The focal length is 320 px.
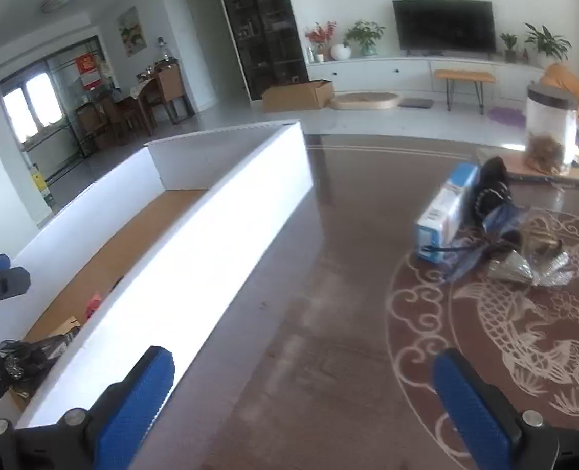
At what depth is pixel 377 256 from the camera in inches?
12.13

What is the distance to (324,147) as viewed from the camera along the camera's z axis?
1.869ft

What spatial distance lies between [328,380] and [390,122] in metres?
2.263

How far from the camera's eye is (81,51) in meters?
4.020

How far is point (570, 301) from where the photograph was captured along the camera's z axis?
7.71 inches

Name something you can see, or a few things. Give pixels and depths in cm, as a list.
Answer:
- tabletop (321, 369): 22.3 cm
- blue carton (446, 218): 26.8 cm

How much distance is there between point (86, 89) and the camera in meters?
4.386

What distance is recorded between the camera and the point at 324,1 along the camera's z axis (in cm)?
246.0

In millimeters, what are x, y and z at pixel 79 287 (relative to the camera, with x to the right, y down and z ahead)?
(-317, 72, 391)

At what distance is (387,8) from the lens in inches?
87.94

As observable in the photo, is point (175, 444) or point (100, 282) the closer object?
point (175, 444)

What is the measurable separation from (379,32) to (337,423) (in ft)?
10.280

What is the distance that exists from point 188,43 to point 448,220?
4828 mm

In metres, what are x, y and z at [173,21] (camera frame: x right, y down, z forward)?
(-1.666, -3.090, 3.521)

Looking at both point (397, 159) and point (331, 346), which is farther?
point (397, 159)

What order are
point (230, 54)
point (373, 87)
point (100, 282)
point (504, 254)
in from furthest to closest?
point (230, 54) > point (373, 87) > point (100, 282) > point (504, 254)

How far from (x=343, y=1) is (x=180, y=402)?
327.7 cm

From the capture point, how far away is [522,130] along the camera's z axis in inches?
65.01
